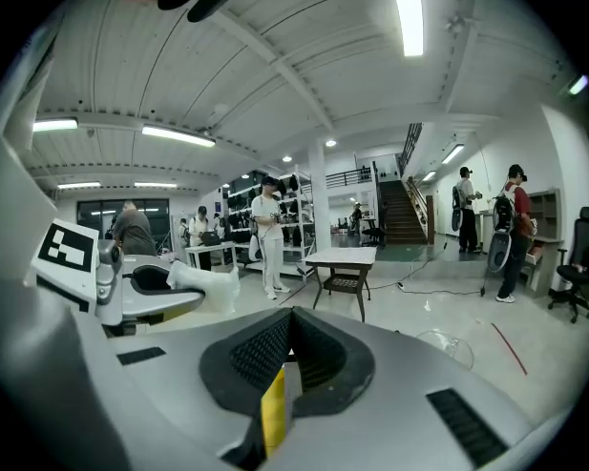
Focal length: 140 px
straight-line distance the surface at [360, 297] to the surface at [326, 291] (m): 0.79
the surface at [177, 327] camera depth (m): 1.19
distance from camera to the surface at [246, 124] (m): 2.03
the surface at [326, 291] vs the surface at [311, 178] nearer: surface at [326, 291]
